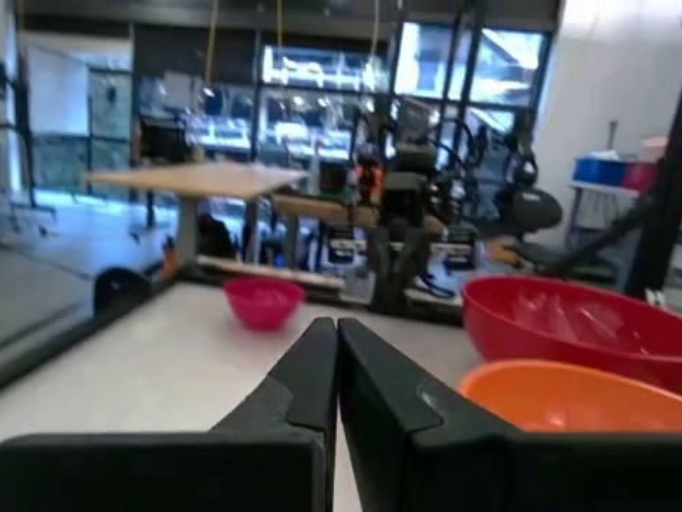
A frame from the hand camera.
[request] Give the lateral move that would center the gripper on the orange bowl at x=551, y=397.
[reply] right by 20.9 cm
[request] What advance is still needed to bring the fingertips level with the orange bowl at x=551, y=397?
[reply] 22.8 cm
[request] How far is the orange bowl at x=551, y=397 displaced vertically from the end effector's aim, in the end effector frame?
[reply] down by 18.5 cm
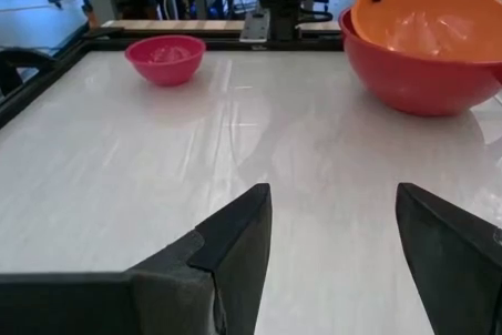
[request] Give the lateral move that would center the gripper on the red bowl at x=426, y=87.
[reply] right by 13.4 cm
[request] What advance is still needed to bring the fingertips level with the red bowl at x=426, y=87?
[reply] 31.5 cm
